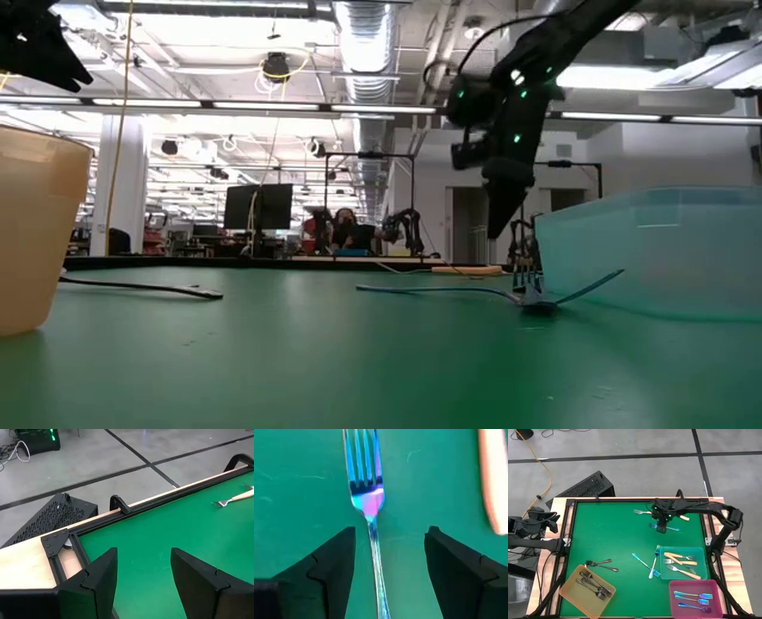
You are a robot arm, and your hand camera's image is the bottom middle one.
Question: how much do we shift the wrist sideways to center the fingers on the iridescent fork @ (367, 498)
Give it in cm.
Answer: Left by 1.1 cm.

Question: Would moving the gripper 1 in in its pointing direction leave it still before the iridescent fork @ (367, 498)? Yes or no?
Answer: Yes.

